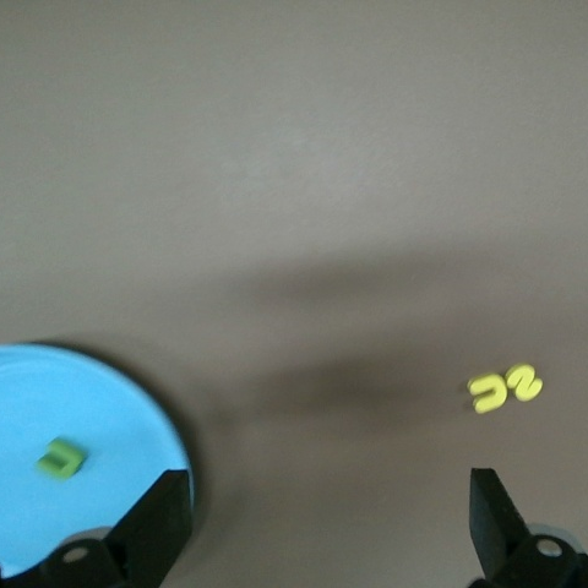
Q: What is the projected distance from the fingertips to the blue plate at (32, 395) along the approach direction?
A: Roughly 0.141m.
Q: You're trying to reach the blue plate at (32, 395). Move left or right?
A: My answer: left.
